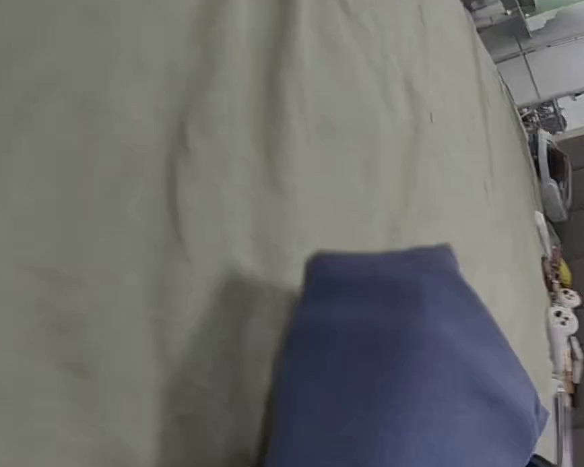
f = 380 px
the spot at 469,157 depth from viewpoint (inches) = 13.9
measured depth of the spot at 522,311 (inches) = 16.0
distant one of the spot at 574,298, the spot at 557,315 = spot at 574,298
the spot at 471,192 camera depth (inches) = 12.9
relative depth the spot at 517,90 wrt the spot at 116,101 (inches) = 98.6
